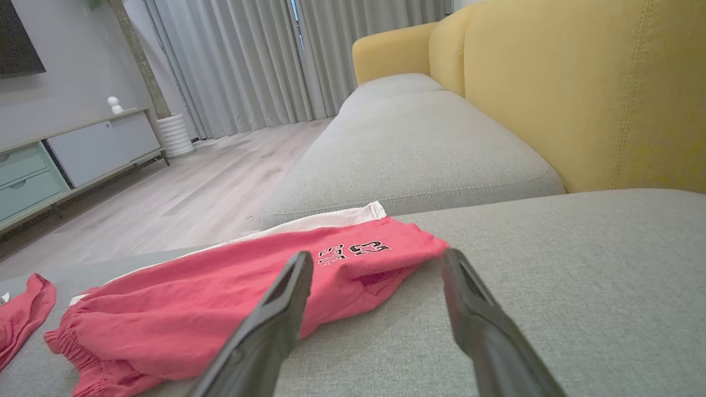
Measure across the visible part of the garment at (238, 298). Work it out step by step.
Physical size ≈ 28.6 cm
Edges: (66, 356), (431, 235)
Size in the image = √((431 - 66)² + (356 - 235)²) = 385 px
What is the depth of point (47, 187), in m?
1.768
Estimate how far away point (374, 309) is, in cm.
24.3
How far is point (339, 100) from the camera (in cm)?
339.9
